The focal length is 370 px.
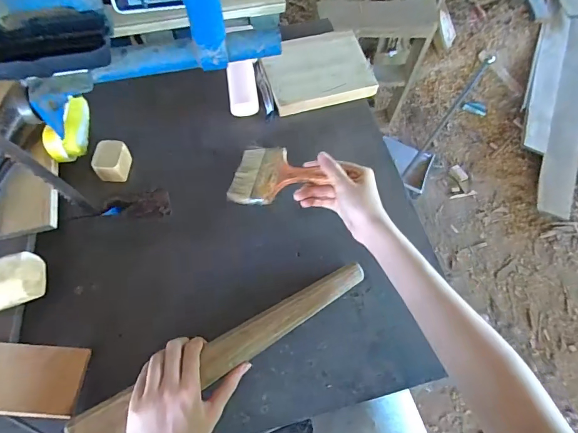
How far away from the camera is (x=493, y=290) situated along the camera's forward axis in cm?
128.9

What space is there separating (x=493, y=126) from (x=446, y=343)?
1.524m

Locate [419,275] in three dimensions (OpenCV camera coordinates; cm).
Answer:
(14.1, 6.4, 40.2)

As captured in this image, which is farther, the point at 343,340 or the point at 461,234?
the point at 461,234

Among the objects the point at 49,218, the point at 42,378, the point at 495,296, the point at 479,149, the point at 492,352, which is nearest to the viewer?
the point at 492,352

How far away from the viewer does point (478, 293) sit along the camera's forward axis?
128.5 cm

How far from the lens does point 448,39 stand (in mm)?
1679

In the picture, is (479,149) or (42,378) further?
(479,149)

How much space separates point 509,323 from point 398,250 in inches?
42.07

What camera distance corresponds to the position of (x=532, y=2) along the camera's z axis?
188.8 centimetres

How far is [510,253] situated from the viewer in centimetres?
135.7

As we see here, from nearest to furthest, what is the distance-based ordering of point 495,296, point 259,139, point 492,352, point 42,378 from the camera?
point 492,352 → point 42,378 → point 259,139 → point 495,296

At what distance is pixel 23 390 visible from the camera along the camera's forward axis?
1.271 ft

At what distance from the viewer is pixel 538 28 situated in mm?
1792

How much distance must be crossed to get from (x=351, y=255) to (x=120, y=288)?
30.7 centimetres

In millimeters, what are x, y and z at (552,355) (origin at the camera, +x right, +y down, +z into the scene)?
(841, 444, 1187)

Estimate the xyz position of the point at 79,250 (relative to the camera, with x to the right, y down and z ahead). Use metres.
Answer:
(-0.285, 0.046, 0.506)

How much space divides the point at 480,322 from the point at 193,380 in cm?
29.4

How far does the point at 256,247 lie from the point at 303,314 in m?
0.120

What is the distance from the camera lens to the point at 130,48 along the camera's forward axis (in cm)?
33.5

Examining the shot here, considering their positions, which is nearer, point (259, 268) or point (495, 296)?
point (259, 268)

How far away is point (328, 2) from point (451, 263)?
96.7 centimetres

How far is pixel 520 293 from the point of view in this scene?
1.280m
